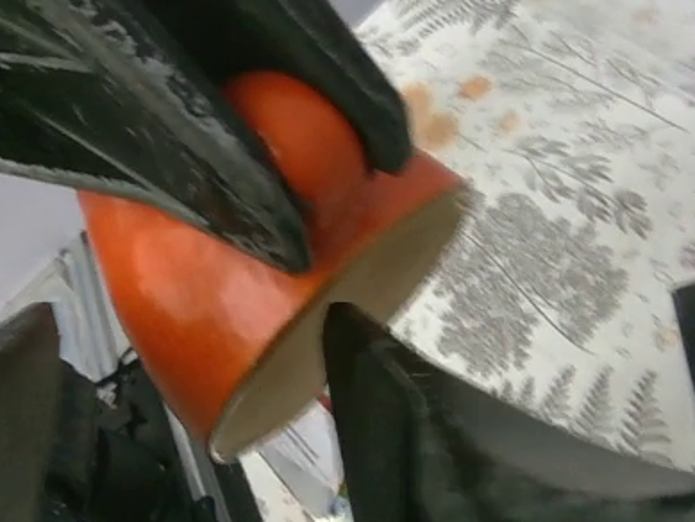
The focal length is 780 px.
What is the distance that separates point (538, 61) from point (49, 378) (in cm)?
46.2

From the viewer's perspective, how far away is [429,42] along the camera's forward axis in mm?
598

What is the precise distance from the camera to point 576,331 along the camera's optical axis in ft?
1.423

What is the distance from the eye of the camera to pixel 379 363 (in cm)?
11.2

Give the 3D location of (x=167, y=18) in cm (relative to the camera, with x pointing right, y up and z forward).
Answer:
(-2.5, 3.4, 10.5)

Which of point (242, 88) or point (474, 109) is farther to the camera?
point (474, 109)

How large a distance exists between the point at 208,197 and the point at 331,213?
16 mm

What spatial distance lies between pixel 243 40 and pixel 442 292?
39.8 cm

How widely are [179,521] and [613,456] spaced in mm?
460

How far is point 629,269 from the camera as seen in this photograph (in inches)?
17.12

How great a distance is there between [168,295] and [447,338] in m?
0.365

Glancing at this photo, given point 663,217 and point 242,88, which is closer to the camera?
point 242,88

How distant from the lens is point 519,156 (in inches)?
19.92

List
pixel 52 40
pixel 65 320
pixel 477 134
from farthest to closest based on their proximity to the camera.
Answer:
1. pixel 65 320
2. pixel 477 134
3. pixel 52 40

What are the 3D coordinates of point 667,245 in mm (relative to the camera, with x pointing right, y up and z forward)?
(158, 9, 430)

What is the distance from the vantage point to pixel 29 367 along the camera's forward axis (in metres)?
0.117

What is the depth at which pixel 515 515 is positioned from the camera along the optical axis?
0.065 meters

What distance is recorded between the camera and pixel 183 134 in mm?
90

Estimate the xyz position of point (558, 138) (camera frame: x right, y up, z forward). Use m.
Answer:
(0.123, 0.075, 0.495)

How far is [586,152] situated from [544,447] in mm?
422

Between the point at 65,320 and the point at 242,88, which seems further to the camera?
the point at 65,320

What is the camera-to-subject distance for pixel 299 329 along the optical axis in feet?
0.376

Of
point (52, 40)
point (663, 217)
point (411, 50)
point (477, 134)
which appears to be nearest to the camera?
point (52, 40)
